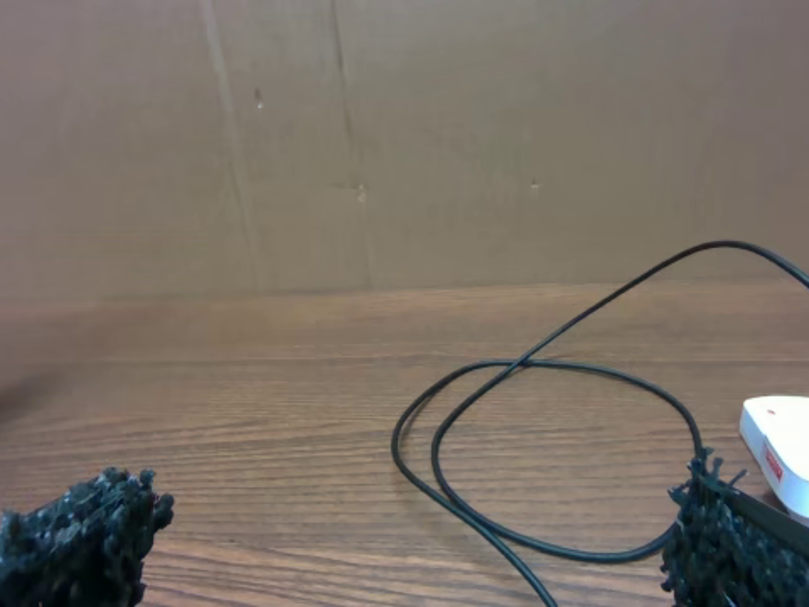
Question: Tell me whether the jaws would still fall short of the red label once pushed 8 cm along their axis.
a) No
b) Yes
Answer: b) Yes

Question: What lateral offset separates the red label from the gripper's fingertips?
a) 19.1 cm left
b) 19.1 cm right
Answer: b) 19.1 cm right

